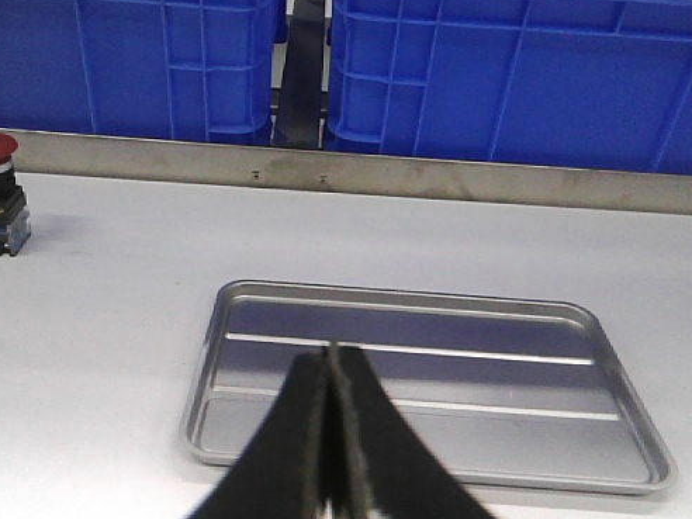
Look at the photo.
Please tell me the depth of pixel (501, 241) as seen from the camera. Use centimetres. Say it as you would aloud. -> Fifty-four centimetres.
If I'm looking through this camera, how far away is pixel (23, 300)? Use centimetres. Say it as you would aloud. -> Forty-two centimetres.
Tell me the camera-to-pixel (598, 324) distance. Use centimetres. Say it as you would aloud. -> Forty-four centimetres.
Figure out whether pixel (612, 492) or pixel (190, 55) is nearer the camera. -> Pixel (612, 492).
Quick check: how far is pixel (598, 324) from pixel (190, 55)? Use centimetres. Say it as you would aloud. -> Thirty-five centimetres.
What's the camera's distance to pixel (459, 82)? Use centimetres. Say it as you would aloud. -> Fifty-four centimetres.
